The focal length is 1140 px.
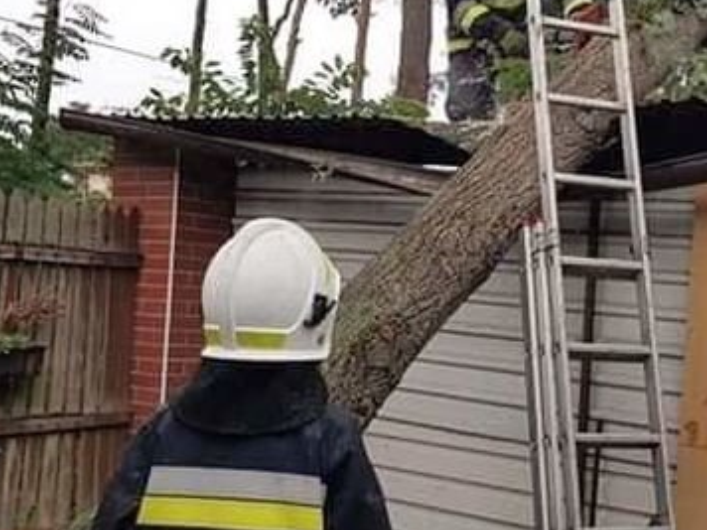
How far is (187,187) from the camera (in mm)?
5939

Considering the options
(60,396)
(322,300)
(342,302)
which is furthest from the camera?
(60,396)

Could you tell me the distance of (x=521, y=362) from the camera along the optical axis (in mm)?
5087

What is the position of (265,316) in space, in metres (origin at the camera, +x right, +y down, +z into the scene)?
(-0.17, 0.10, 2.18)

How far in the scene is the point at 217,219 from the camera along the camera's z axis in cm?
605

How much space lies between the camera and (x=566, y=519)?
11.7 ft

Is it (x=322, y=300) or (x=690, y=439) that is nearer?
(x=322, y=300)

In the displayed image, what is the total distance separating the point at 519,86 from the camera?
5.72 metres

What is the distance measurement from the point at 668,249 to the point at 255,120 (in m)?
2.01

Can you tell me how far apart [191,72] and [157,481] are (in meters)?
5.21

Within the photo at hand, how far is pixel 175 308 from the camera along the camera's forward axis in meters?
5.87

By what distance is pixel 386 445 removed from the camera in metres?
5.60

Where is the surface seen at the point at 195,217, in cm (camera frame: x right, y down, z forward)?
(-81, -25, 596)

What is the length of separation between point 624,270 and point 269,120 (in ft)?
6.86

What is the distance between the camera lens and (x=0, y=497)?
5454mm

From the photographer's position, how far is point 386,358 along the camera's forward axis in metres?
3.66

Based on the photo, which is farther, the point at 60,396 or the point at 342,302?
the point at 60,396

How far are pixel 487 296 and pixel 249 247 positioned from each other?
121 inches

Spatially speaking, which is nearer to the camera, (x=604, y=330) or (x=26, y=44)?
(x=604, y=330)

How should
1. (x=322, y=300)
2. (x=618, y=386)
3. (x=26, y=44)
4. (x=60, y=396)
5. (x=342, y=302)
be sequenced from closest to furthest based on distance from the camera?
(x=322, y=300)
(x=342, y=302)
(x=618, y=386)
(x=60, y=396)
(x=26, y=44)

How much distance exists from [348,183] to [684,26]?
1810 mm

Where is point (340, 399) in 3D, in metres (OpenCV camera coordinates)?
(-0.04, 0.41, 3.53)

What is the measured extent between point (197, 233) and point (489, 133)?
198 cm
